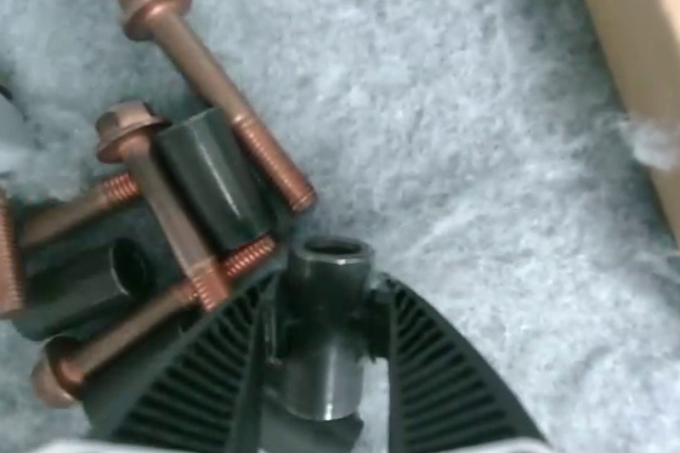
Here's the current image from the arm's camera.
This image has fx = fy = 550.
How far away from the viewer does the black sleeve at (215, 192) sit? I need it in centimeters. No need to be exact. 13 centimeters.
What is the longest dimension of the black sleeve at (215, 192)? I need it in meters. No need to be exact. 0.03 meters.
